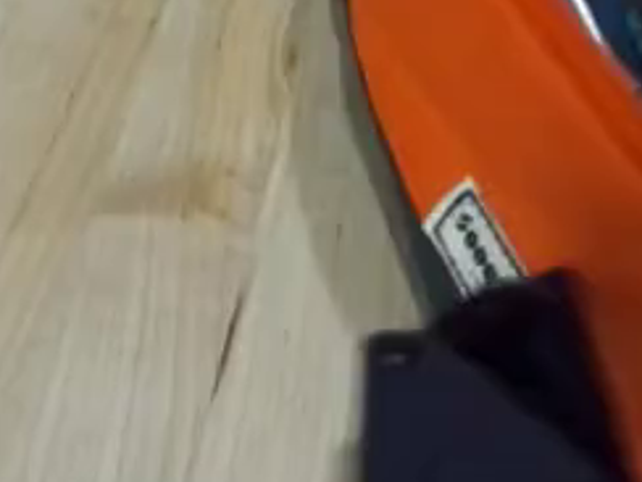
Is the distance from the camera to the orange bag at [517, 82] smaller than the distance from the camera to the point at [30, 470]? yes
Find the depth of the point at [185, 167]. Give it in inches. 11.2
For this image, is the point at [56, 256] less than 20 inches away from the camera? yes
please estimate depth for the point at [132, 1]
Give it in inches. 12.4
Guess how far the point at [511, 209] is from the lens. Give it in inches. 8.2
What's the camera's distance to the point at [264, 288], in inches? 10.5
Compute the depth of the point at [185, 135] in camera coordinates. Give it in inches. 11.4
